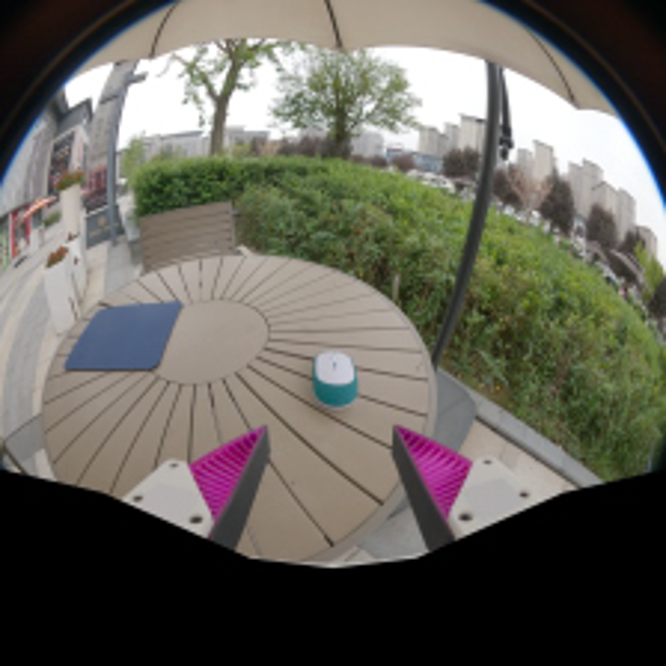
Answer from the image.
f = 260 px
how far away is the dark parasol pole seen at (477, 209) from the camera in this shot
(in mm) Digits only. 646
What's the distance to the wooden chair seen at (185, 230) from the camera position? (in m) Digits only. 0.991
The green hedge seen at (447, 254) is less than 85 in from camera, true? yep
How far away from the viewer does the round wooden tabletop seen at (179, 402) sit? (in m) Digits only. 0.300
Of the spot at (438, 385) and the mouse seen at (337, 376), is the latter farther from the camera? nope
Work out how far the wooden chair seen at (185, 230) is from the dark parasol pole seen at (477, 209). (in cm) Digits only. 117.7
